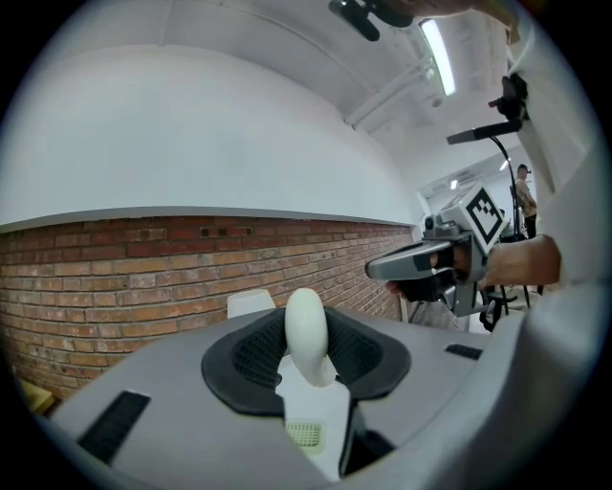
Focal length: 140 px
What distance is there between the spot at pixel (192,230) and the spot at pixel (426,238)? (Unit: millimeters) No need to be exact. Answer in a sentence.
From the spot at pixel (192,230) to the spot at pixel (426,238) it is 709 millimetres.
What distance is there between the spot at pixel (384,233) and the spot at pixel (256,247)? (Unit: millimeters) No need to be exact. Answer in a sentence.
From the spot at pixel (384,233) to the spot at pixel (256,247) it is 1530 millimetres.
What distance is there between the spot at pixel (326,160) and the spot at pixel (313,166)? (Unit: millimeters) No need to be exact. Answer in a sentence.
From the spot at pixel (326,160) to the spot at pixel (313,166) it is 198 millimetres.
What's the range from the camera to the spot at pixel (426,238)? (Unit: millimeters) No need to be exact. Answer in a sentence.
Relative to the camera, the spot at pixel (426,238) sits at a depth of 180 millimetres.
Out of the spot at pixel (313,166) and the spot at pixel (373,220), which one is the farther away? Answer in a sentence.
Ranking the spot at pixel (313,166) and the spot at pixel (373,220) by depth, the farther comes out as the spot at pixel (373,220).
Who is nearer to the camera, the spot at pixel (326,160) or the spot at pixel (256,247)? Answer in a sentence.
Between the spot at pixel (326,160) and the spot at pixel (256,247), the one more in the foreground is the spot at pixel (256,247).
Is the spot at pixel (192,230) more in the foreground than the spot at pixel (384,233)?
Yes.
